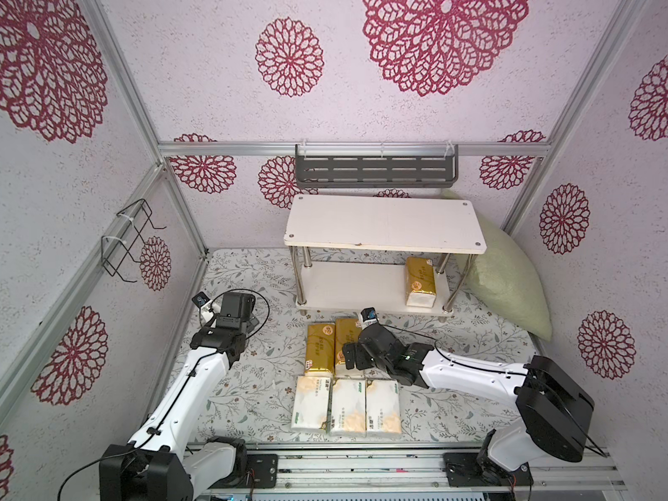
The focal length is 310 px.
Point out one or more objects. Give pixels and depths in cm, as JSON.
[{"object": "white two-tier shelf", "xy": [451, 224], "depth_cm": 81.3}]
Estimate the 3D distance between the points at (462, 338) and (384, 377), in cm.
29.1
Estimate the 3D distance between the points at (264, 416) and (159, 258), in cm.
59.3
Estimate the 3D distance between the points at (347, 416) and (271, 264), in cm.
63.1
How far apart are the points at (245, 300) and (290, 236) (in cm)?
21.3
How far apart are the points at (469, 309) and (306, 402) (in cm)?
62.4
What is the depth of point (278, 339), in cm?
99.3
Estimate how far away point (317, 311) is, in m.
1.052
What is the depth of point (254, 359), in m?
0.949
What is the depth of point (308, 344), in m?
0.904
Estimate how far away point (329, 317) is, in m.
1.042
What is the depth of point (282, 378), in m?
0.911
